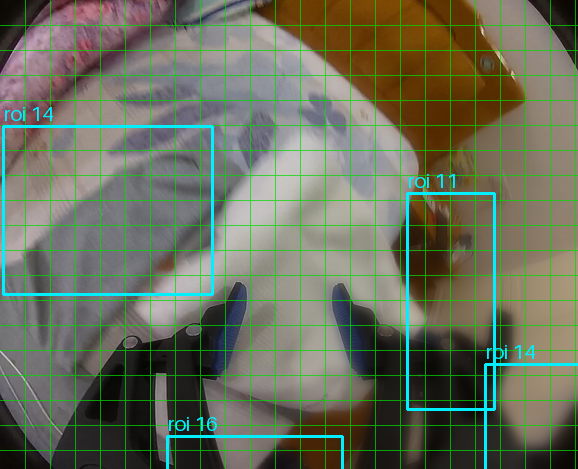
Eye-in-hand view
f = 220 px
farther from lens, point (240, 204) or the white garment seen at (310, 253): the white garment seen at (310, 253)
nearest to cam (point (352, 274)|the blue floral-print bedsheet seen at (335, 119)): point (352, 274)
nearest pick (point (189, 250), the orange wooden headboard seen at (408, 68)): point (189, 250)
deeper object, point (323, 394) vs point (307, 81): point (307, 81)
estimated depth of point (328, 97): 20.2 in
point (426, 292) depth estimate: 57.5 in
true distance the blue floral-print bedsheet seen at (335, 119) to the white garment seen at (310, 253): 17.1 in
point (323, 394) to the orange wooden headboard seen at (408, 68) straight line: 31.2 in
